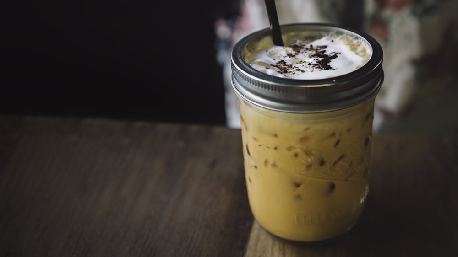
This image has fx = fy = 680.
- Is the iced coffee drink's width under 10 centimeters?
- yep
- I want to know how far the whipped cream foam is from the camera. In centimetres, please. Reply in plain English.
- Roughly 43.2 centimeters.
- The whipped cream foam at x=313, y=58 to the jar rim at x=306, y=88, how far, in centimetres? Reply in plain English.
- It comes to 4.5 centimeters.
